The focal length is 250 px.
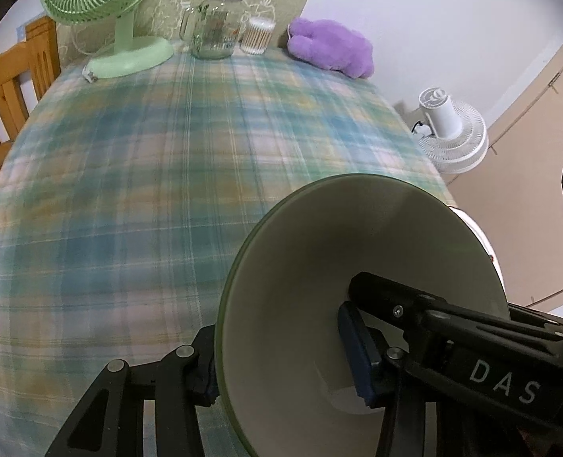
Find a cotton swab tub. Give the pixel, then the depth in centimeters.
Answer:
[258, 35], 36.9 centimeters

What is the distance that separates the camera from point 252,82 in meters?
0.338

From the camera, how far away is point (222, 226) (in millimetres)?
205

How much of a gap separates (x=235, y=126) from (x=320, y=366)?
10.42 inches

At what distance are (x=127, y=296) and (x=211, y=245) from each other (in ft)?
0.264

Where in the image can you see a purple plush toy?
[331,47]

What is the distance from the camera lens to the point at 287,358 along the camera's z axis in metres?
0.094

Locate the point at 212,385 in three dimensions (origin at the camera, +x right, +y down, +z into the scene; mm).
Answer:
(-22, 49, 64)

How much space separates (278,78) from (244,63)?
2.90 inches

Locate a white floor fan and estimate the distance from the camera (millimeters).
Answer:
(451, 134), 578 millimeters

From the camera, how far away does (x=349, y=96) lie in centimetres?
41.7

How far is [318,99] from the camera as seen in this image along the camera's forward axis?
0.367m

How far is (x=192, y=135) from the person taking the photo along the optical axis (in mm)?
246

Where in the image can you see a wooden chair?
(6, 82)

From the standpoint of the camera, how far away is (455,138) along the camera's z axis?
577 millimetres

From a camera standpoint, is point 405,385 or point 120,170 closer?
point 405,385

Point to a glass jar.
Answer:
(217,23)

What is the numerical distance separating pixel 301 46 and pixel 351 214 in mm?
485

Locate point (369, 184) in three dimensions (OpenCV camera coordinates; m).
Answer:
(0.037, -0.019, 0.098)

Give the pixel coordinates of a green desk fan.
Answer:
(109, 7)

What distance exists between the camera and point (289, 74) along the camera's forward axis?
393 millimetres

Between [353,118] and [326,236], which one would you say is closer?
[326,236]

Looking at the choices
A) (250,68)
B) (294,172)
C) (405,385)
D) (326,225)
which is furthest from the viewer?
(250,68)
